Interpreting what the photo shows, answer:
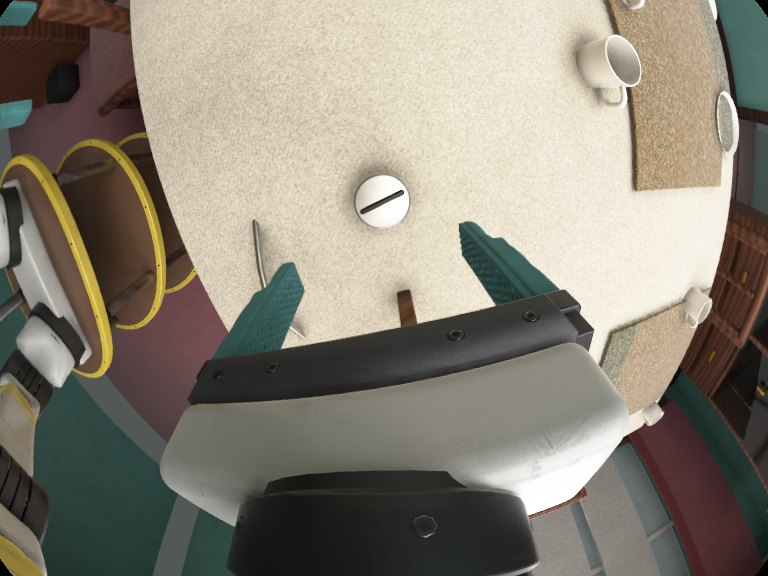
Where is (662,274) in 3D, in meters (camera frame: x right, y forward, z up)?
(0.697, 0.464, 0.034)

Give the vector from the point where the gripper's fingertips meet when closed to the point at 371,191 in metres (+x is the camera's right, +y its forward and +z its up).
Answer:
(-0.012, 0.165, 0.104)

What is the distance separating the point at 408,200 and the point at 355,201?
0.227ft

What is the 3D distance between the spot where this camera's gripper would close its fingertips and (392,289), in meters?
0.282

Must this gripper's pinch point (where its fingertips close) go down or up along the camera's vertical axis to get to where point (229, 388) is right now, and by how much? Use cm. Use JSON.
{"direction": "down", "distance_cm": 4.8}

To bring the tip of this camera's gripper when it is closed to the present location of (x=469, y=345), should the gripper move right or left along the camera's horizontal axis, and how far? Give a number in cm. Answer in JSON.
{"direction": "right", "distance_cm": 2.4}

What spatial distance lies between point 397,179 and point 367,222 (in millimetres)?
70

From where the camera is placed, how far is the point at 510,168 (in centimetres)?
37.1

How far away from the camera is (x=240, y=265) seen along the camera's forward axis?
1.433 feet

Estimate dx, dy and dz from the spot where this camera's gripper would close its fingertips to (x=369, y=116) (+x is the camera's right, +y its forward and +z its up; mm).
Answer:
(-16, 152, 213)

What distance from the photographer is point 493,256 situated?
4.87 inches

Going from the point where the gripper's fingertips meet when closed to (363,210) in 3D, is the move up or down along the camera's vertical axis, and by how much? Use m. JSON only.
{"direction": "up", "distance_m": 0.082}

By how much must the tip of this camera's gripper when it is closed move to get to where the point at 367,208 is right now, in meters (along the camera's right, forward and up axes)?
(-0.017, 0.175, 0.084)

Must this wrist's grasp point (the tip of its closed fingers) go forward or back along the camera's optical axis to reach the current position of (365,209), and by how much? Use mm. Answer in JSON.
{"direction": "forward", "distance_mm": 175}

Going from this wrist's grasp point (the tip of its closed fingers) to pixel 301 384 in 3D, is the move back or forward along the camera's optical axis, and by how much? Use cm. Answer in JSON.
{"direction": "back", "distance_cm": 11.9}

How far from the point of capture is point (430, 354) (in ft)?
0.213

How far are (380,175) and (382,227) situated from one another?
0.231ft

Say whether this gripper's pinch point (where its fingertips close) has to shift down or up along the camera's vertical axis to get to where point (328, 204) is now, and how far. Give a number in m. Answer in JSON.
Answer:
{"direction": "up", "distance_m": 0.102}

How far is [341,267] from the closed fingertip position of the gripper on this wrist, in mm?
268

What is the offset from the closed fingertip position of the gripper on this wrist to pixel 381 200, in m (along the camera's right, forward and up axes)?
(0.001, 0.170, 0.093)
